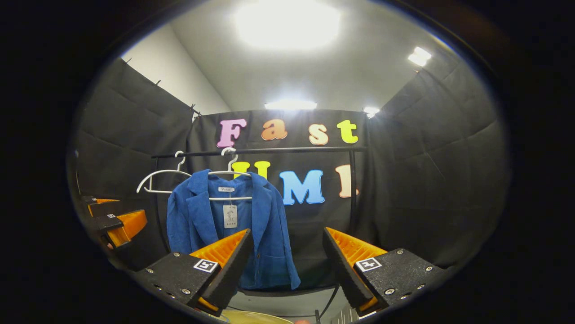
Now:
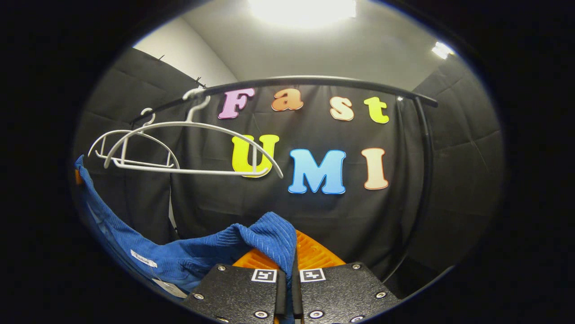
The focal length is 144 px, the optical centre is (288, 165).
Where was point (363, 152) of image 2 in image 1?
[336, 169]
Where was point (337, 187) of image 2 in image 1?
[318, 198]
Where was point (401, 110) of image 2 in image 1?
[369, 128]
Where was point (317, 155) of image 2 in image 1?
[301, 175]
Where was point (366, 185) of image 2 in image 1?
[341, 194]
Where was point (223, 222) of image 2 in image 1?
hidden
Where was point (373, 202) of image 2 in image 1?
[348, 207]
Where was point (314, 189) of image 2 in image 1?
[300, 201]
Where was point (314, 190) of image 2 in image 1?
[300, 201]
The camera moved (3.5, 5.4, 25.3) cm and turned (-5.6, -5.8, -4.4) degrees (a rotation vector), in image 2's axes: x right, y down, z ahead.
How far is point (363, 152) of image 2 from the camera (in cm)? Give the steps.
In image 1: (336, 169)
Lens distortion: too large to triangulate
Depth by eye ≈ 77.2 cm
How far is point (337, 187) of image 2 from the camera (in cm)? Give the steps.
In image 1: (318, 198)
Lens distortion: too large to triangulate
Depth by eye ≈ 75.9 cm
